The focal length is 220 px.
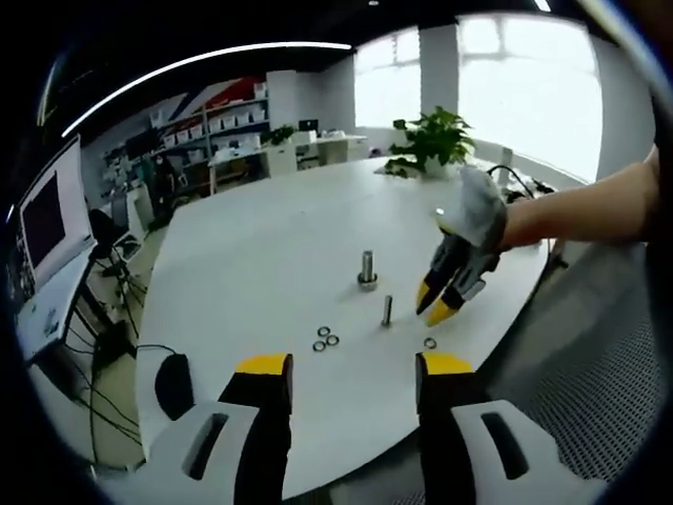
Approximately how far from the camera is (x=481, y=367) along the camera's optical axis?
0.789ft

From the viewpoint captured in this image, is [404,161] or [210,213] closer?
[210,213]

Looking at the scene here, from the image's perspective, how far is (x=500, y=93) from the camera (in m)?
1.52

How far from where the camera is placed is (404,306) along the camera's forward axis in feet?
1.13

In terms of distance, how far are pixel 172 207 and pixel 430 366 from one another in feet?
15.44

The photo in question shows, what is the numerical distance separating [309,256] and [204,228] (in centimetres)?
44.2

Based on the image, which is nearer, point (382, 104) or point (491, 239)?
point (491, 239)

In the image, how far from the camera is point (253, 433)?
0.148ft

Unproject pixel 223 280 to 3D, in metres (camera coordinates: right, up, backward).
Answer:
(-0.266, -0.049, -0.407)

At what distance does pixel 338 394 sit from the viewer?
0.23 m

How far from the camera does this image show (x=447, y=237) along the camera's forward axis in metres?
0.28

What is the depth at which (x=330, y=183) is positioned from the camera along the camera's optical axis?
917 millimetres

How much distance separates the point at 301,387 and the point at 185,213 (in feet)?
3.13

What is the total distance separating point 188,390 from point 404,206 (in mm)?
705

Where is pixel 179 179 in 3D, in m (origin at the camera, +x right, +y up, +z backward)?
(-3.600, 1.619, -3.411)

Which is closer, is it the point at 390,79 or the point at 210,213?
the point at 210,213

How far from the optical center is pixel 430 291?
0.29 meters

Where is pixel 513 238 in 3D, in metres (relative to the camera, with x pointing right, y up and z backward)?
(0.191, 0.022, -0.211)

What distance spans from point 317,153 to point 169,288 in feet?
15.09

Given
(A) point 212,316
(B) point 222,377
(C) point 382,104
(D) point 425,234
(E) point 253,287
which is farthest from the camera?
(C) point 382,104

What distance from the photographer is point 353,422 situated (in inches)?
7.84

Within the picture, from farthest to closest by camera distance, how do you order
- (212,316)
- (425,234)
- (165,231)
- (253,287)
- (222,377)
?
(165,231)
(425,234)
(253,287)
(212,316)
(222,377)

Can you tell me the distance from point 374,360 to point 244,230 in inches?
20.00
